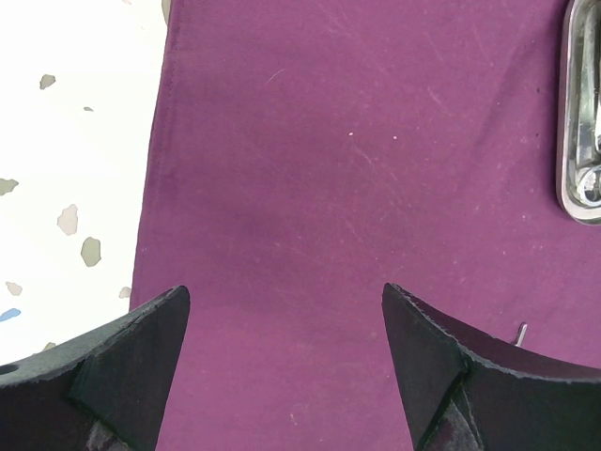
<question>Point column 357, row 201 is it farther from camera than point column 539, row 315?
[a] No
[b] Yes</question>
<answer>[a]</answer>
